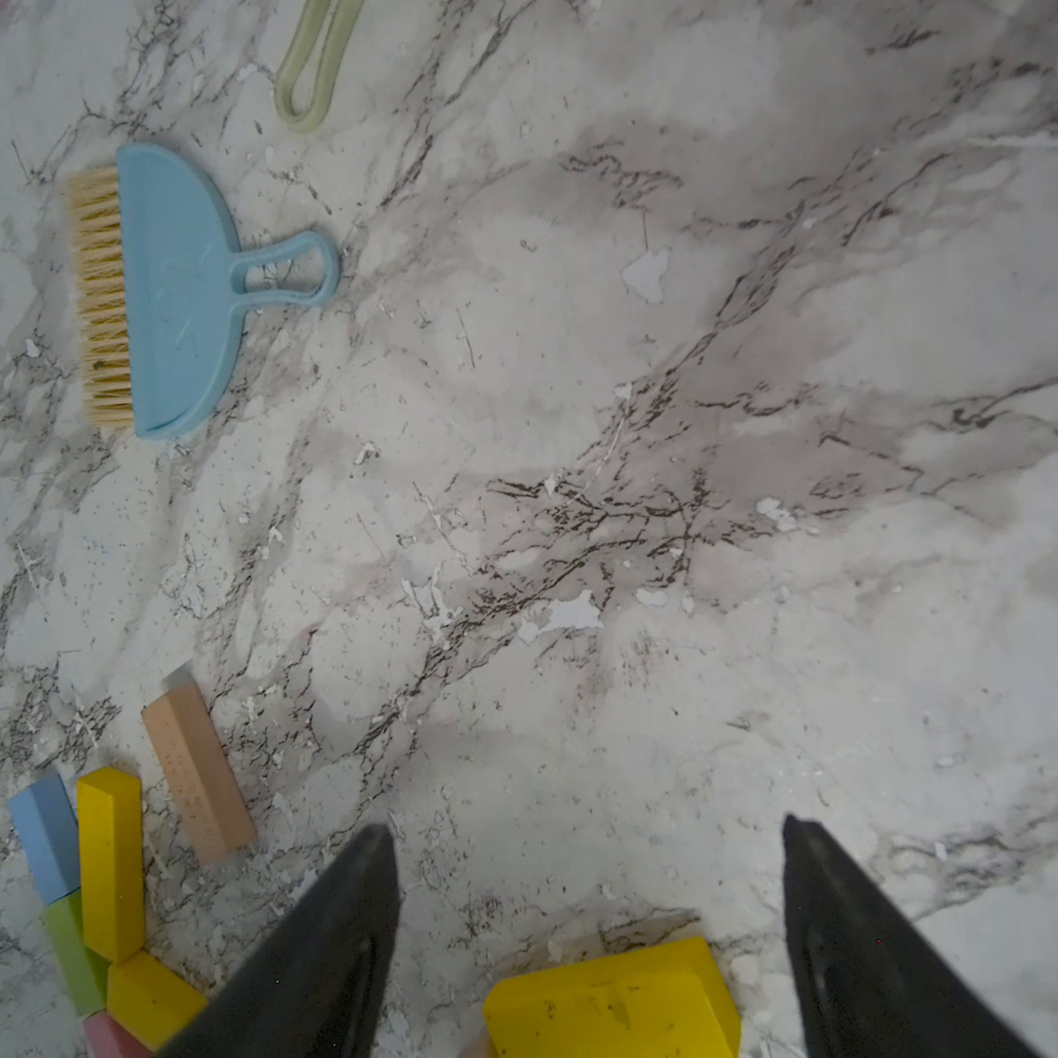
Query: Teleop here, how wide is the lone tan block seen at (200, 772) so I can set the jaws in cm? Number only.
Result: 2.9
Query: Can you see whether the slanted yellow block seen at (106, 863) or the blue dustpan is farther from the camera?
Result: slanted yellow block
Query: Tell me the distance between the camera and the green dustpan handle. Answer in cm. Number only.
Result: 23.0
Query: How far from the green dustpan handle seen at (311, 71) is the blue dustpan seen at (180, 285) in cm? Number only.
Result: 10.2
